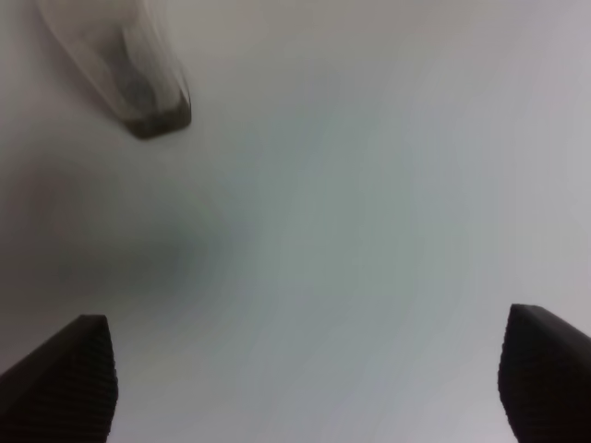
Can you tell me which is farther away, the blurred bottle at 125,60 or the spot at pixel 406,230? The spot at pixel 406,230 is the more distant one.
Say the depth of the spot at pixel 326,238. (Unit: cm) It's 31.4 centimeters away.
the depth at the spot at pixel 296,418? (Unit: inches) Looks like 11.3 inches.
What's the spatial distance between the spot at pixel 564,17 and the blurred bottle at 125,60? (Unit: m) roughly 0.269 meters
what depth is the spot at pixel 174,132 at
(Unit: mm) The camera is 332 millimeters from the spot at pixel 174,132.
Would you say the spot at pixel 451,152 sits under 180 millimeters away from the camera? Nope.
